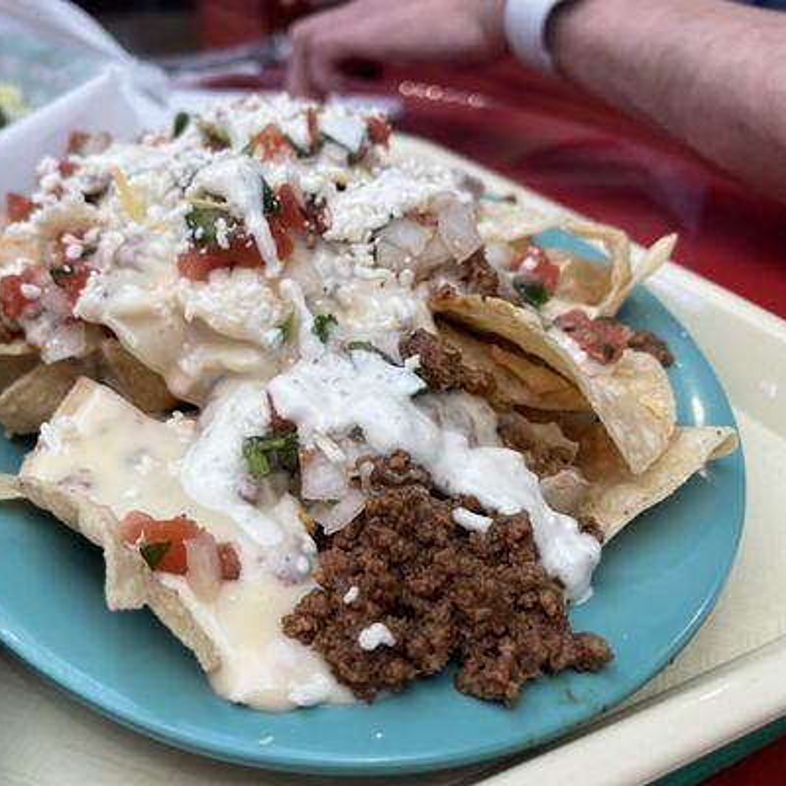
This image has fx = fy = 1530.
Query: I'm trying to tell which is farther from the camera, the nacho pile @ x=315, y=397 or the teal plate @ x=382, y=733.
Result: The nacho pile
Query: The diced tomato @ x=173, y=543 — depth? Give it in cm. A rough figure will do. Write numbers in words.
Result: Thirty-six centimetres
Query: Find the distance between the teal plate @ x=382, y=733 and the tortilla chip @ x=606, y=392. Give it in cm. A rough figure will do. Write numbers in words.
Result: Twelve centimetres
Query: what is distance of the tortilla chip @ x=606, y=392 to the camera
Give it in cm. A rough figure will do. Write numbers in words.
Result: Forty centimetres
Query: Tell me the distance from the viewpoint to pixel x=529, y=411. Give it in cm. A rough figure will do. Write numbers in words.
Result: Forty-two centimetres
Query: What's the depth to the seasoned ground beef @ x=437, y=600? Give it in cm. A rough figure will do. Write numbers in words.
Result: Thirty-five centimetres
